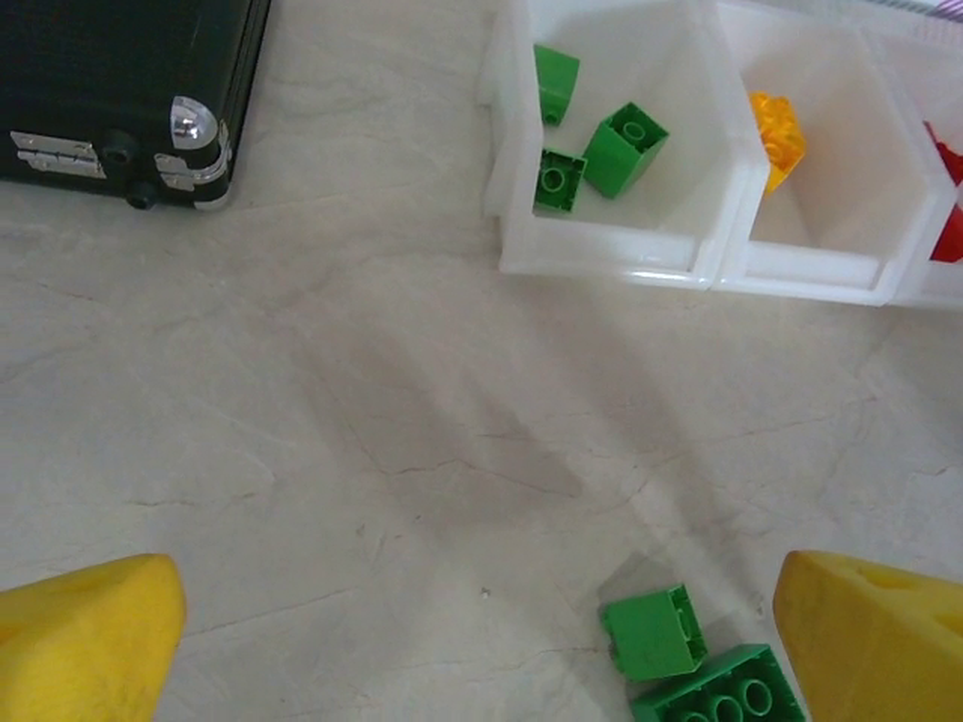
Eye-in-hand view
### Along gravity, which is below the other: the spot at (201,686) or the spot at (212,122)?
the spot at (201,686)

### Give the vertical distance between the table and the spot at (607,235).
~1.7 inches

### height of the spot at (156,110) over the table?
~2.5 inches

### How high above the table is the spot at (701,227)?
~1.8 inches

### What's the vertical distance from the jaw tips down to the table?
~6.7 inches

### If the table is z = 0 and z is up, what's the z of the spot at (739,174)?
~3.0 inches

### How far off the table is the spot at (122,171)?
~1.4 inches

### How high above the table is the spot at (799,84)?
~1.8 inches

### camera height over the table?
~10.5 inches

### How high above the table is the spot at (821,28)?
~3.0 inches

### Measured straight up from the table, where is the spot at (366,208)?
~0.0 inches

